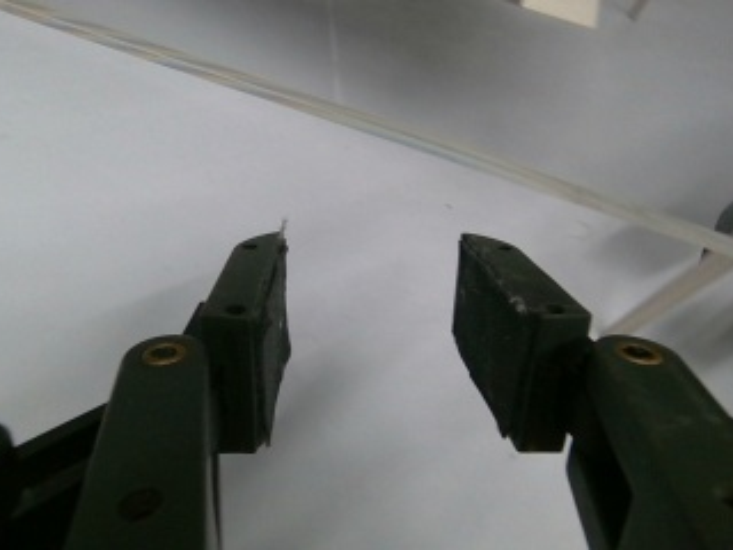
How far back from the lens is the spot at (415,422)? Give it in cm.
13.3 centimeters
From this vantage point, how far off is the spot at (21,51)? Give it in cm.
14.6 centimeters
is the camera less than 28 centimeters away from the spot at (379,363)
yes
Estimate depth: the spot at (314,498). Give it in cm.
11.6 centimeters
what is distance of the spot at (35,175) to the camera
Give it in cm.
12.9 centimeters
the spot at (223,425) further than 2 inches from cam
yes
